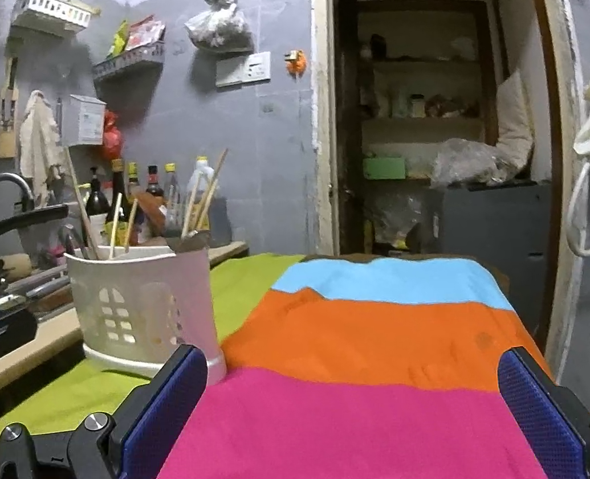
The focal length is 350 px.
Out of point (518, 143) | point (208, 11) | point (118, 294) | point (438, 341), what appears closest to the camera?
point (118, 294)

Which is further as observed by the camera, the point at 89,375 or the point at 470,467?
the point at 89,375

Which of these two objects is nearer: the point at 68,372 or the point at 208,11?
the point at 68,372

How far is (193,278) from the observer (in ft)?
1.000

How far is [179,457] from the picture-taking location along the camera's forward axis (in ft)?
0.684

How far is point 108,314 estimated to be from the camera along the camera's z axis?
0.309m

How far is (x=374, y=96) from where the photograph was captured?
2019 mm

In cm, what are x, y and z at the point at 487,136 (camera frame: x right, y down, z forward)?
(113.4, -63.0, 181.0)

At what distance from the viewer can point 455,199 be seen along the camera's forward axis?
1.158 m

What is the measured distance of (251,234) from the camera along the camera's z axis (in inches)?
39.82

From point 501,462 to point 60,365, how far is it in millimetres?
521

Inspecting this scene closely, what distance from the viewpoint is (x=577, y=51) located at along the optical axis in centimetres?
63.2

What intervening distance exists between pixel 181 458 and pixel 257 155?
853mm

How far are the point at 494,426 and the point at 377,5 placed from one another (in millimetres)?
2385

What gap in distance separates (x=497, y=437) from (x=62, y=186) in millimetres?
1174

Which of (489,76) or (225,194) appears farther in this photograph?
(489,76)

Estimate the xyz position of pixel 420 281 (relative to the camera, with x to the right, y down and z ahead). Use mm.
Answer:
(194, 65, 517)

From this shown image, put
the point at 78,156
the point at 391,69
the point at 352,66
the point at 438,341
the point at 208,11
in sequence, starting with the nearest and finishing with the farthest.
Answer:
the point at 438,341
the point at 208,11
the point at 78,156
the point at 352,66
the point at 391,69

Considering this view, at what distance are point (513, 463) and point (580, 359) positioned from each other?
96.7 centimetres

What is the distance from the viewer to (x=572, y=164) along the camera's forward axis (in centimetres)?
72.1

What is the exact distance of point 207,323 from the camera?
31.9cm

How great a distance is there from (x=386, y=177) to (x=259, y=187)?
119.0 centimetres

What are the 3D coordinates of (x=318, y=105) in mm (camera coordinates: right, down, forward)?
(57, -364, 906)
